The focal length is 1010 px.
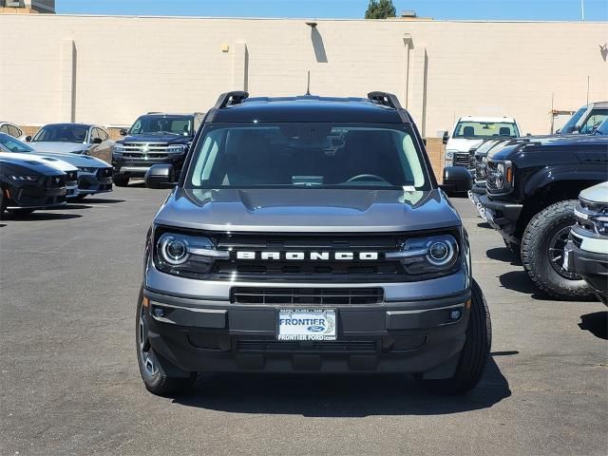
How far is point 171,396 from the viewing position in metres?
5.99

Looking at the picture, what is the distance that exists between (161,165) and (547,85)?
3330 cm

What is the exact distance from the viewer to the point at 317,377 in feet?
21.6

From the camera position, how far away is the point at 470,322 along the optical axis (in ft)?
19.2

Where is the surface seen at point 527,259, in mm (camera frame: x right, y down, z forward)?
(2095, 298, 9477)

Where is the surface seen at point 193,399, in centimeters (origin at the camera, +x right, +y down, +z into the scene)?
(-66, 102, 600)

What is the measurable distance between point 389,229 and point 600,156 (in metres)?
4.89

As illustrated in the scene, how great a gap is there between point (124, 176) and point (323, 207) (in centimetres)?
2164

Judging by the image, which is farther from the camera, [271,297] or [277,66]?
[277,66]

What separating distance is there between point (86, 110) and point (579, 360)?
1416 inches

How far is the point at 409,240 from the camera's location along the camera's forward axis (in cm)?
546

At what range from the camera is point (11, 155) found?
56.5 ft

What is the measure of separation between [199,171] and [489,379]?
2.32 metres

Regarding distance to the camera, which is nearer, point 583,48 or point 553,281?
point 553,281

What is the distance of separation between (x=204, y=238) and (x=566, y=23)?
35.6 m

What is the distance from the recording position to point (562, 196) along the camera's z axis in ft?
32.7

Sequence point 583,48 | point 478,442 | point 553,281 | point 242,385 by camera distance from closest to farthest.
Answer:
1. point 478,442
2. point 242,385
3. point 553,281
4. point 583,48

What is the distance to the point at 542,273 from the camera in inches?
373

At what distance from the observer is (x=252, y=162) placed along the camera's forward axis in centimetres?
671

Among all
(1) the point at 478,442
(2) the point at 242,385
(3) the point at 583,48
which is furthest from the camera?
(3) the point at 583,48

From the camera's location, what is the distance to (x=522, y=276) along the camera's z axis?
11.2 m

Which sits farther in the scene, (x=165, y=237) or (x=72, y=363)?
(x=72, y=363)

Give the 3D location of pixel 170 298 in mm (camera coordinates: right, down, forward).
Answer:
(-716, 379, 5426)
